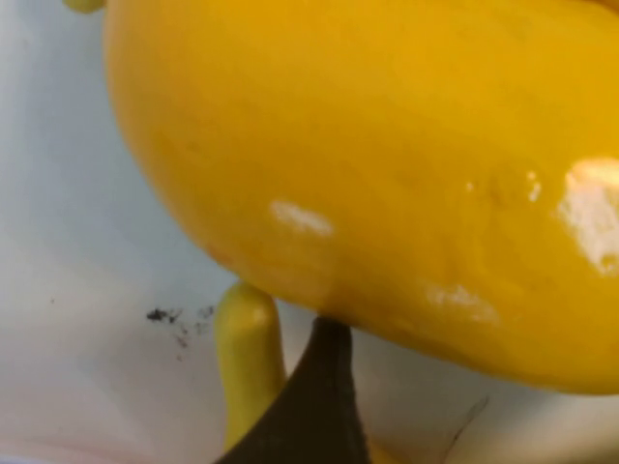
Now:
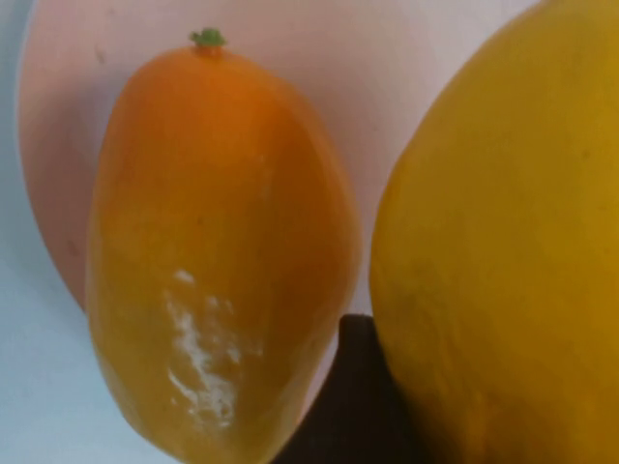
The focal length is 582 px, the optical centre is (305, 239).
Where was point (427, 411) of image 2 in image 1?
on the gripper
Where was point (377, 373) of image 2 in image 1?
on the gripper
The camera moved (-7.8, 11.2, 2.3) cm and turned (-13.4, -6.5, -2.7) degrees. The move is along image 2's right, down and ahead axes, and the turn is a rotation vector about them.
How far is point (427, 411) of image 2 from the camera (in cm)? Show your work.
In image 1: it moves with the camera, so can't triangulate
Depth ≈ 7.3 cm
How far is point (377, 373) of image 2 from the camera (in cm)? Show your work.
In image 1: it moves with the camera, so can't triangulate
Depth ≈ 8.5 cm
